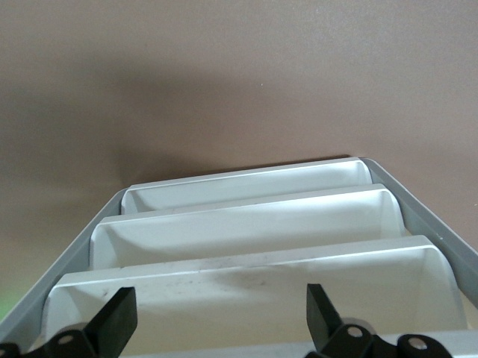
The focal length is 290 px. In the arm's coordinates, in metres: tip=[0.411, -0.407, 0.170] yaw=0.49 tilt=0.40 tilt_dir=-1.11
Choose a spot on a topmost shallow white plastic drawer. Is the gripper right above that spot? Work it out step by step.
Topmost shallow white plastic drawer: pixel (337, 173)
Where the gripper would land: (225, 264)
Offset right in the picture ≈ 0.109 m
Offset up in the picture ≈ 0.000 m
Picture right, in the arm's axes = (cos(yaw), sin(yaw)) = (cos(0.49), sin(0.49)) = (0.882, 0.471)
Picture up, in the arm's axes = (-sin(yaw), cos(yaw)) = (-0.471, 0.882)
Move = offset right × picture right + offset up × picture up = 0.109 × (0.882, 0.471) + 0.000 × (-0.471, 0.882) = (0.096, 0.051) m
New position = tip + move = (0.411, -0.407) + (0.096, 0.051) = (0.507, -0.356) m
Length of the move = √(0.096² + 0.051²) = 0.109 m
Lined up (within 0.02 m)? 0.109 ≥ 0.02, so no
